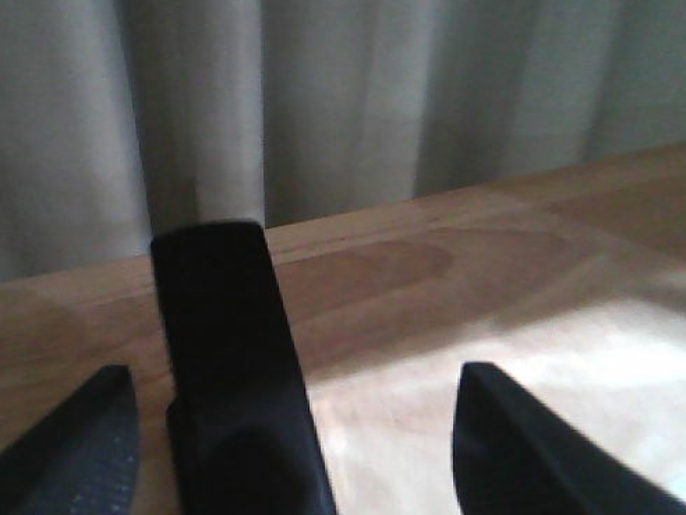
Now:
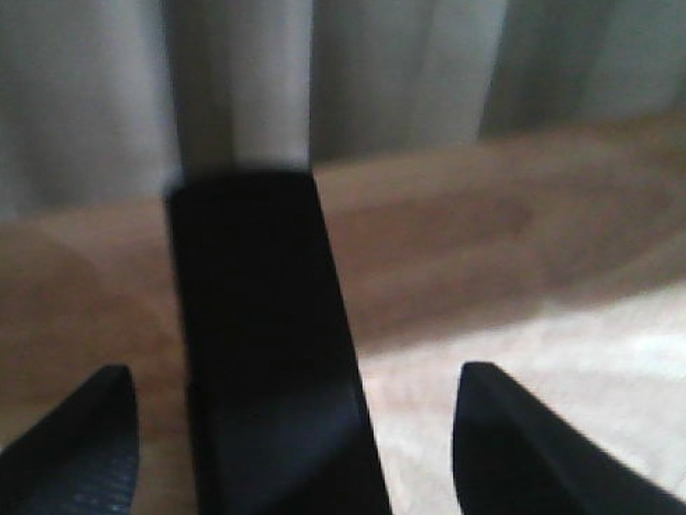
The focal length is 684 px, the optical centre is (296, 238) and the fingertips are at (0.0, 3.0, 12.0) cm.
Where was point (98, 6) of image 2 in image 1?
[75, 95]
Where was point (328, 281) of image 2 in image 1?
[278, 309]
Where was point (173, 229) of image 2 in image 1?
[154, 268]
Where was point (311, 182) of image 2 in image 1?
[261, 233]
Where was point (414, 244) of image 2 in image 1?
[353, 287]
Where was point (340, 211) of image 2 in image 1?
[287, 261]
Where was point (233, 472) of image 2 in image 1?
[210, 455]
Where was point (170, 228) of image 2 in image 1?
[152, 267]
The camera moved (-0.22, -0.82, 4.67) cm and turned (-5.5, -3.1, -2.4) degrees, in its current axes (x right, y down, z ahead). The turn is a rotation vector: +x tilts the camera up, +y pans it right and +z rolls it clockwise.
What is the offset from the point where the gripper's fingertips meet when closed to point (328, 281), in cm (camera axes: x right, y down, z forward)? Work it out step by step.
In image 1: (278, 309)
Lens distortion: small
Corrected for the turn = (278, 309) rotated by (5.5, 3.1, 2.4) degrees = (313, 243)
Parallax in y = 243 − 281 = -38 px
Pixels from centre = 243 − 238 = 5 px
Depth = (focal length × move down − pixels from centre × move ahead) / parallax = (684 × (-0.82) − 5 × 4.67) / (-38) = (-560.88 − 23.35) / (-38) = -584.23 / (-38) = 15.4 cm
Right of the camera = (x − centre x) × depth / focal length = (328 − 296) × 15.4 / 684 = 0.7 cm
Down from the camera = (y − centre y) × depth / focal length = (281 − 238) × 15.4 / 684 = 1.0 cm
From the fingertips = (right, down, depth) − fingertips = (0.7, 1.0, 15.4) − (0.0, 3.0, 12.0) = (0.7, -2.0, 3.4) cm
Would the fingertips close on that exact spot? no
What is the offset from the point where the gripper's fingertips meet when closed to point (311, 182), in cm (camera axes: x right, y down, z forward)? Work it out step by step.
In image 1: (261, 233)
Lens distortion: small, but there's too little parallax to triangulate reliably
Estimated depth ≈ 16.4 cm
Right of the camera = (x − centre x) × depth / focal length = (311 − 296) × 16.4 / 684 = 0.4 cm
Down from the camera = (y − centre y) × depth / focal length = (182 − 238) × 16.4 / 684 = -1.3 cm
From the fingertips = (right, down, depth) − fingertips = (0.4, -1.3, 16.4) − (0.0, 3.0, 12.0) = (0.4, -4.3, 4.4) cm
Would the fingertips close on that exact spot? no
